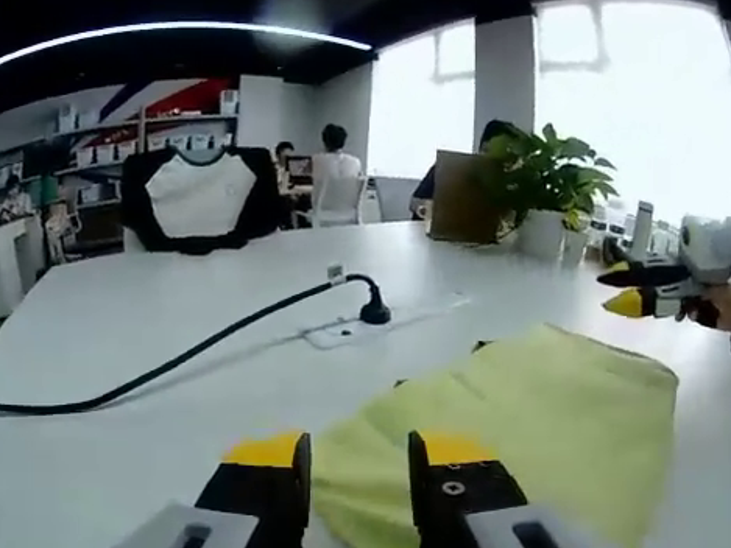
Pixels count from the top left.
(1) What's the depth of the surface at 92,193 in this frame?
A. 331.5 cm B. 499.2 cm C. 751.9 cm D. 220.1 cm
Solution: A
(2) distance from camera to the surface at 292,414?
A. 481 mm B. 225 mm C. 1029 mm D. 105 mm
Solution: B
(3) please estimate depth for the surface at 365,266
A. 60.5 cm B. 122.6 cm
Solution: A
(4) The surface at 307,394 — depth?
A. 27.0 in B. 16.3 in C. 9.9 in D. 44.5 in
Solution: C
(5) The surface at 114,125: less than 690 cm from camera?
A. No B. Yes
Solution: B
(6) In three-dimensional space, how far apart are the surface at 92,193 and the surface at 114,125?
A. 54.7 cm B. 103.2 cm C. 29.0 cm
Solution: B
